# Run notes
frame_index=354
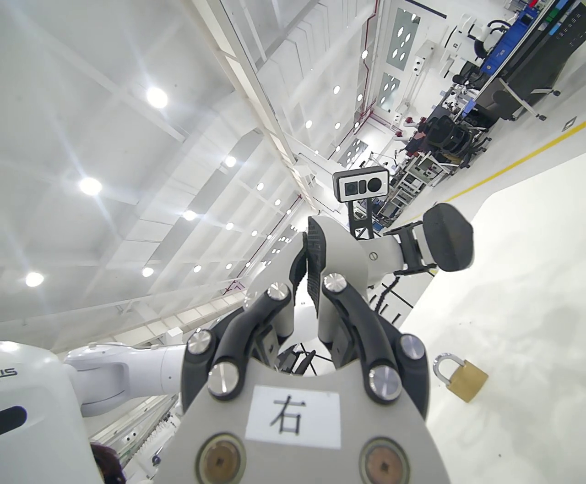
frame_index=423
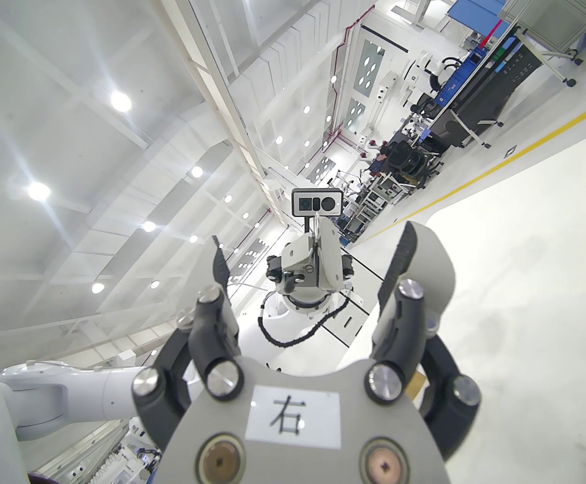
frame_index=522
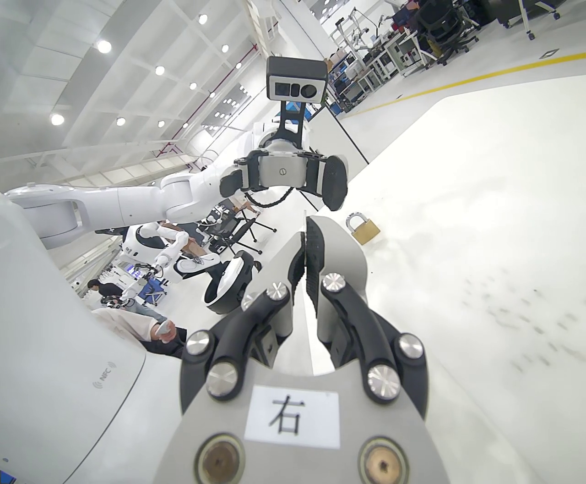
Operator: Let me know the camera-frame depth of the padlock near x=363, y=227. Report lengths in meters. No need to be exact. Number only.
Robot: 0.4
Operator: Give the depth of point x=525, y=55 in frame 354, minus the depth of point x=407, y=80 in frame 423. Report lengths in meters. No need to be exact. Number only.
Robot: -1.8
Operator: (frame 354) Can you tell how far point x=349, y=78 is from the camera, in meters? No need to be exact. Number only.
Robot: 5.3
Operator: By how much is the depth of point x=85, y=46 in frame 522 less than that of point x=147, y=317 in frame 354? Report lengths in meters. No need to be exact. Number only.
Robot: 2.1
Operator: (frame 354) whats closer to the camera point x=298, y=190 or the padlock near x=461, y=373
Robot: padlock near x=461, y=373
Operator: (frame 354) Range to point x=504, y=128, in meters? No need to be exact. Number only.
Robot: 3.5
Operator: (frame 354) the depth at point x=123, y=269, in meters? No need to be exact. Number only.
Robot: 3.4
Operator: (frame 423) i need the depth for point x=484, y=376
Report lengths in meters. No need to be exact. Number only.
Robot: 0.2
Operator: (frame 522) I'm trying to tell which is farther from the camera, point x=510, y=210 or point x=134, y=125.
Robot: point x=134, y=125
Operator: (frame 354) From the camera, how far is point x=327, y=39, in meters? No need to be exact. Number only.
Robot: 3.9
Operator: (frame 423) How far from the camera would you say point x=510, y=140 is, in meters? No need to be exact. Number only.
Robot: 2.2
